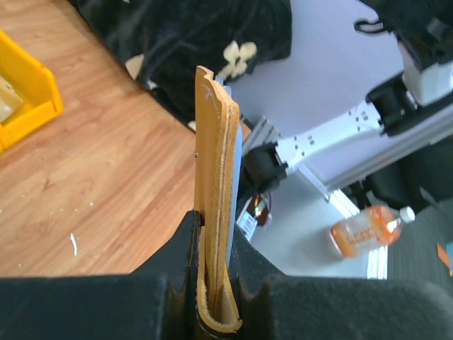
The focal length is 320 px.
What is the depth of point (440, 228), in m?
3.71
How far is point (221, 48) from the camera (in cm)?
64.3
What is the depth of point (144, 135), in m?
0.64
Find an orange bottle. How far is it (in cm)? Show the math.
Location: (367, 231)
Edges: (336, 247), (412, 210)
Apparent span = √((412 - 336)² + (247 - 210)²) = 85 px
Real span ≈ 20.2 cm
Depth = focal length · real span / apparent span = 320 · 20.2 / 85 = 76.0 cm
